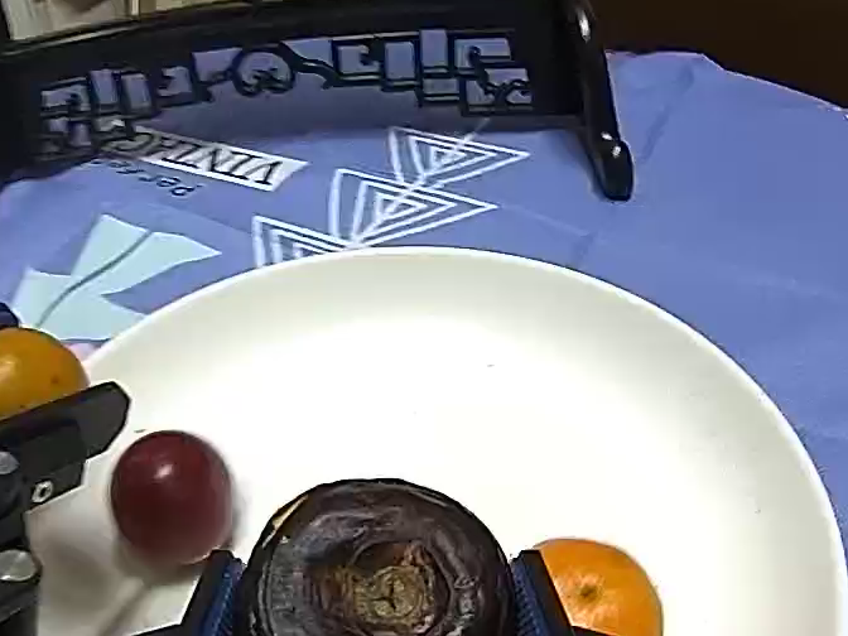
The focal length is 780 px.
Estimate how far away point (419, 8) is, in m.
0.392
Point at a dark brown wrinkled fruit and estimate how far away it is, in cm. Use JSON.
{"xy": [377, 613], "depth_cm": 10.4}
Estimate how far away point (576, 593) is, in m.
0.174
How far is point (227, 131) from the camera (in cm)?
44.9
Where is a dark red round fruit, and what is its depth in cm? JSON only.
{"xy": [169, 497], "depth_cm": 21.3}
